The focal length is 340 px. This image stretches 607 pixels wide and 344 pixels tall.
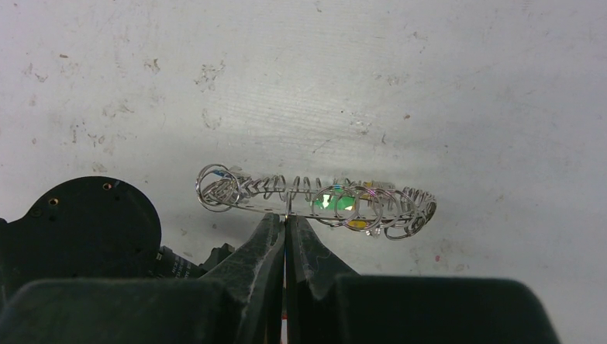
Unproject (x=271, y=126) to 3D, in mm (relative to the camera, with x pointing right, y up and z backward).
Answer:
(-32, 46, -337)

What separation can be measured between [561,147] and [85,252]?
348 millimetres

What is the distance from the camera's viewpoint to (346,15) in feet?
1.051

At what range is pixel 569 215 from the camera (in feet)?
0.939

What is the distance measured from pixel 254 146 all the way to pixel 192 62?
11.3 centimetres

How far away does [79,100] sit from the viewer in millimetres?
384

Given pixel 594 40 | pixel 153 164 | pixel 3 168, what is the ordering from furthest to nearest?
1. pixel 3 168
2. pixel 153 164
3. pixel 594 40

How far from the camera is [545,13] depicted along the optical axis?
28.7 centimetres

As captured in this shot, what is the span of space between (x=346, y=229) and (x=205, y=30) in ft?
0.818

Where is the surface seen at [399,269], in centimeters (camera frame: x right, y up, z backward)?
(8.9, -9.1, -31.5)

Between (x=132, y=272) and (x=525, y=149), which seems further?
(x=525, y=149)

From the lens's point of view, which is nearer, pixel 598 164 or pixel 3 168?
pixel 598 164

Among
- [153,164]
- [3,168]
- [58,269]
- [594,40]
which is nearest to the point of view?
[58,269]

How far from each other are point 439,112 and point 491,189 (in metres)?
0.080

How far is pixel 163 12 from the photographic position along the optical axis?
360 mm

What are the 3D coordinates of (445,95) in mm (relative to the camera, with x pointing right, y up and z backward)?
(126, 68, -304)

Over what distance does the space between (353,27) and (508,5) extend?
0.132 m

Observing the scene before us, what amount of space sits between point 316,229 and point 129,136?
0.233 metres

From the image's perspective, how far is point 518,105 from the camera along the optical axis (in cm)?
29.2

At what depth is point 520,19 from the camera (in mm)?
291

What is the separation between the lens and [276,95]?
13.21 inches

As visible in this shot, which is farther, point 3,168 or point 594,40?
point 3,168

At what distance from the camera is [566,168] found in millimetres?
286
